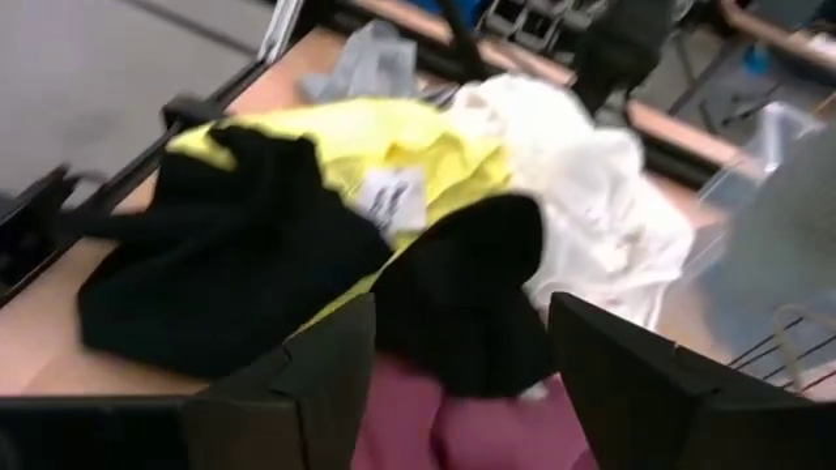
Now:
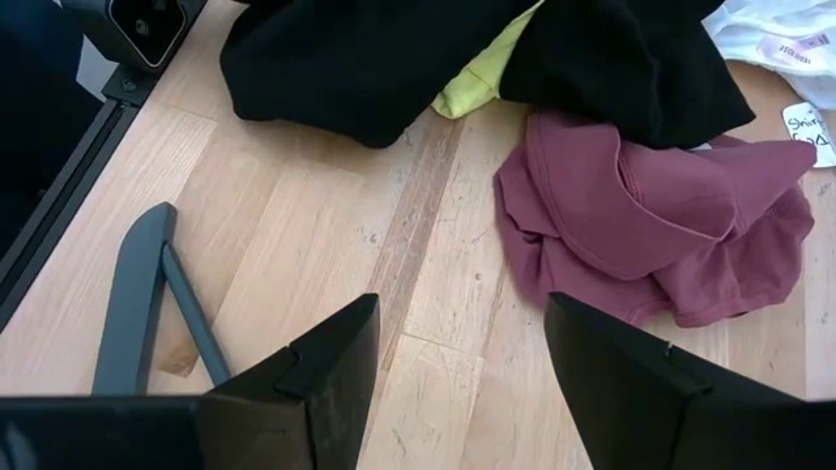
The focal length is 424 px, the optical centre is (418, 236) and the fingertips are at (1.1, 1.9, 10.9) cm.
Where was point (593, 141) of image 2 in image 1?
[416, 398]
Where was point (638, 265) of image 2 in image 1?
out of view
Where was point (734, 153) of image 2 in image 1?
[543, 413]
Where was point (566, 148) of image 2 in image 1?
[392, 401]
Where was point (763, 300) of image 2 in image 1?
out of view
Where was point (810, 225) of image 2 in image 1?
out of view
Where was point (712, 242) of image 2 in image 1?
out of view
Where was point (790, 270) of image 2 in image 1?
out of view
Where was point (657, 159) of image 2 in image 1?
[477, 419]
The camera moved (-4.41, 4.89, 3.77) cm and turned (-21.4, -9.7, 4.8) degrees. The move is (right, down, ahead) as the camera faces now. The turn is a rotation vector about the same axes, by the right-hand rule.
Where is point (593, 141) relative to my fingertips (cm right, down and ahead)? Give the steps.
Match in image 1: (416, 398)
Lens distortion: small
With the camera's turn undone = (416, 398) rotated by (21.4, 9.7, -4.8) degrees = (493, 230)
Shift in x = 493 - 593 = -100 px
Pixels from centre = 493 - 418 = 75 px
Depth = (focal length × move right - pixels from centre × move ahead) / shift = (424 × (-4.41) - 75 × 3.77) / (-100) = (-1869.84 - 282.75) / (-100) = -2152.59 / (-100) = 21.5 cm
Right of the camera = (x - centre x) × depth / focal length = (593 - 418) × 21.5 / 424 = 8.9 cm
Down from the camera = (y - centre y) × depth / focal length = (141 - 236) × 21.5 / 424 = -4.8 cm
From the fingertips = (right, down, depth) - fingertips = (8.9, -4.8, 21.5) - (1.1, 1.9, 10.9) = (7.8, -6.7, 10.6) cm
Would closing now pinch that exact spot? no
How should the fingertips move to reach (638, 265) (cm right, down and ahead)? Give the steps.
Match in image 1: out of view, so can't triangulate
Depth by eye ≈ 21.1 cm
Right of the camera = (x - centre x) × depth / focal length = (638 - 418) × 21.1 / 424 = 10.9 cm
Down from the camera = (y - centre y) × depth / focal length = (265 - 236) × 21.1 / 424 = 1.4 cm
From the fingertips = (right, down, depth) - fingertips = (10.9, 1.4, 21.1) - (1.1, 1.9, 10.9) = (9.8, -0.5, 10.2) cm
Would closing now pinch that exact spot? no
